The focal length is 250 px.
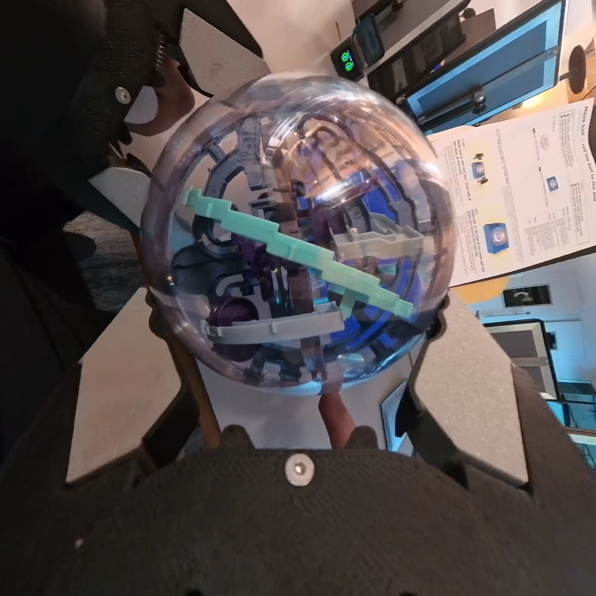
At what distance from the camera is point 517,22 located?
21.13 inches

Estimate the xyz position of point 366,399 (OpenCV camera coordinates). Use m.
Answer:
(0.126, 0.186, 0.458)

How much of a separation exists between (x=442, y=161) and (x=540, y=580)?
1.926 ft

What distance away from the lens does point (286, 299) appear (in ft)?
0.315

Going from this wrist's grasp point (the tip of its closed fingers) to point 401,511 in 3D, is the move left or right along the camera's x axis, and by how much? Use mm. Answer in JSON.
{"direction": "right", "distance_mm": 19}

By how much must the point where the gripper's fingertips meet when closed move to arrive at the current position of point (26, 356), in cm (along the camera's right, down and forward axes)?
(-25.2, 6.8, 7.9)

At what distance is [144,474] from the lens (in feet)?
0.188

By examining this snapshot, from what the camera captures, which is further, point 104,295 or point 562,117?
point 104,295

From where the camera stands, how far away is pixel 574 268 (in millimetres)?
4898

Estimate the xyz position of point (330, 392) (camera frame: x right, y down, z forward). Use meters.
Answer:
(0.015, 0.042, 0.112)

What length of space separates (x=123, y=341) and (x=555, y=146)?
2.482 ft

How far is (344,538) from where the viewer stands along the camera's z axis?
41mm

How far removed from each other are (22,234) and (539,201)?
81.8 centimetres

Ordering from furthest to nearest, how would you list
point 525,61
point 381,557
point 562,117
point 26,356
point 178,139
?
point 525,61 → point 562,117 → point 26,356 → point 178,139 → point 381,557

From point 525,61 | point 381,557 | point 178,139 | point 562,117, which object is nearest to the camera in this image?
point 381,557

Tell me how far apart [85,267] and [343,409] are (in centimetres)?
90.5

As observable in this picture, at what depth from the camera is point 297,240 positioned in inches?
3.35

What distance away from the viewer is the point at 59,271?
33.4 centimetres

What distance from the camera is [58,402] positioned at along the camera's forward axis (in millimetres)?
66

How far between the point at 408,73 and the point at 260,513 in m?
2.422

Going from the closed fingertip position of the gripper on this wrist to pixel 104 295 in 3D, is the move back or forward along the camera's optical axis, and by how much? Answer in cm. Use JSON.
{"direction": "forward", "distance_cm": 62.6}

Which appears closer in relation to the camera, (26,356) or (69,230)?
(26,356)

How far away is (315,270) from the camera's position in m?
0.090

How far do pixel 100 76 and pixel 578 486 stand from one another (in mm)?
195

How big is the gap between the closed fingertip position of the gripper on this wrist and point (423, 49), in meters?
2.456

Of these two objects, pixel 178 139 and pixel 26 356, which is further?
pixel 26 356

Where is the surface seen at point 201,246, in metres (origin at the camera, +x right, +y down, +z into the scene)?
(-0.039, -0.021, 0.100)
